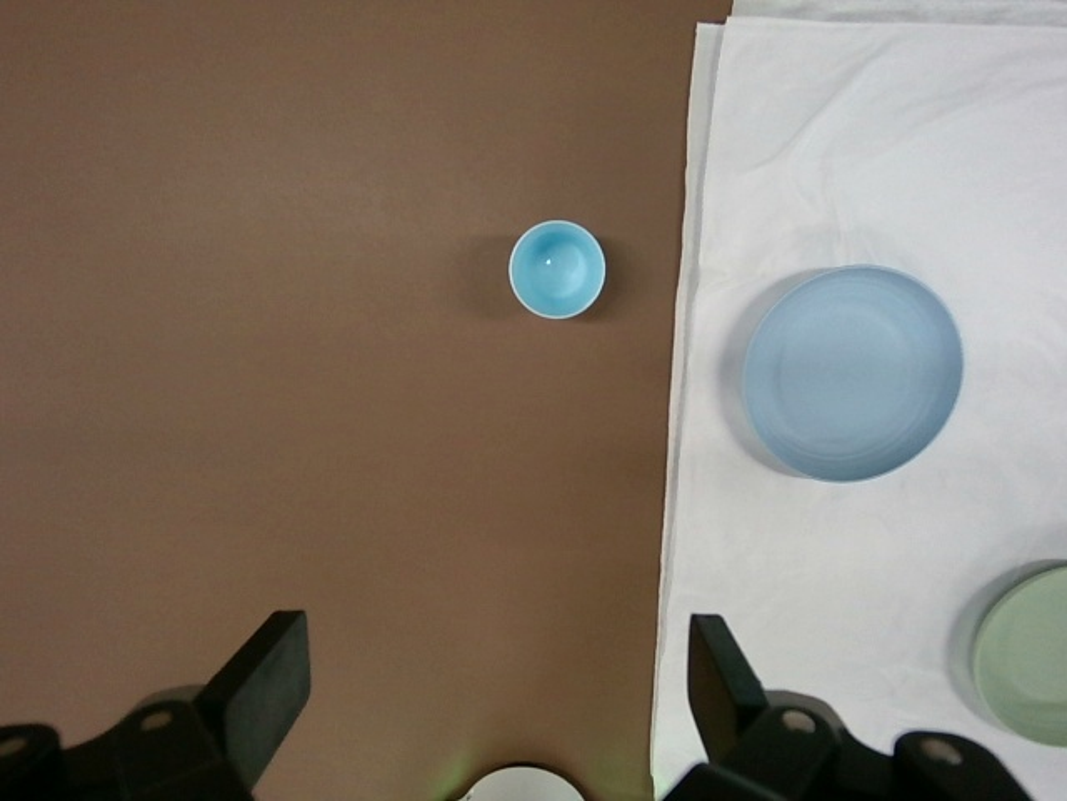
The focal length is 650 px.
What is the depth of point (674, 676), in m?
0.68
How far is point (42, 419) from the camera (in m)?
0.65
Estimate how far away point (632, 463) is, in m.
0.63
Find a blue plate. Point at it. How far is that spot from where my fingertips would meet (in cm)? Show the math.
Where the fingertips would meet: at (498, 652), depth ≈ 16.4 cm
Blue plate: at (854, 362), depth ≈ 59.6 cm
Ahead = object depth − fingertip depth = 59.6 − 16.4 = 43.2 cm
Right of the fingertips ≈ 30.3 cm
Down from the fingertips ≈ -10.4 cm
Total distance = √(ahead² + right² + down²) = √(43.2² + 30.3² + (-10.4)²) = 53.8 cm
